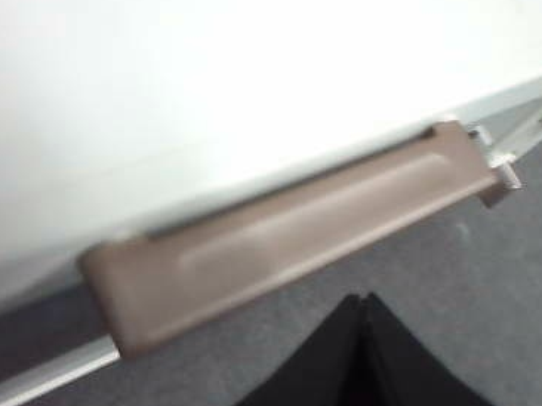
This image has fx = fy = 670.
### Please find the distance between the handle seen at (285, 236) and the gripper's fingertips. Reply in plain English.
Close to 55 mm.

